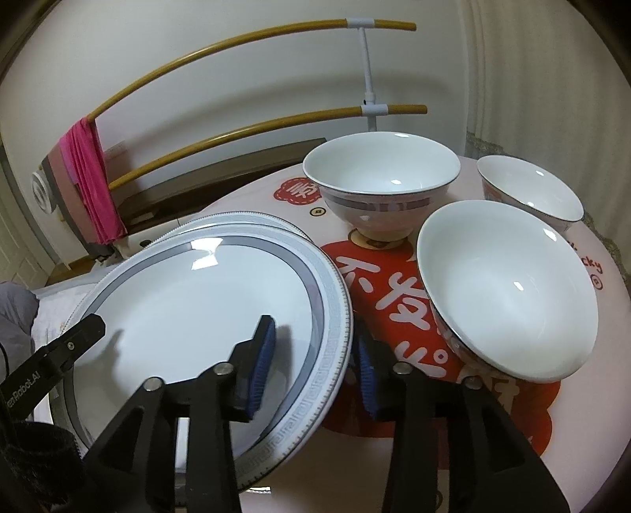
(1) Tell me how far into the scene the point at (331, 318) sits, measured from the camera. Measure in millimetres. Answer in a sentence.
Solution: The depth is 106 millimetres.
(2) Please compute the straight-line distance between the point at (399, 102) and the point at (297, 132). Measure in millimetres. Tell me briefly.
Solution: roughly 663 millimetres
(3) depth of the point at (399, 102)
Measure in millimetres. Answer in a sentence.
Solution: The depth is 1182 millimetres.
(4) Could you work out the distance between the point at (221, 378) and the point at (331, 318)? Measure in millimetres. Tell me briefly.
Solution: Looks like 55 millimetres.
(5) quick check: the point at (221, 378) or the point at (271, 190) closer to cam? Tell me briefly.
Solution: the point at (221, 378)
(6) 700 millimetres: is the point at (297, 132) farther than that from the camera? Reply YES or NO.
Solution: YES
(7) Report the depth value at the point at (122, 165). Measure in millimetres. Tell me briefly.
Solution: 1166 millimetres or so.
(8) Find the distance between the point at (119, 161) and the camera. Measure in millimetres. Tell me briefly.
Solution: Approximately 1144 millimetres.
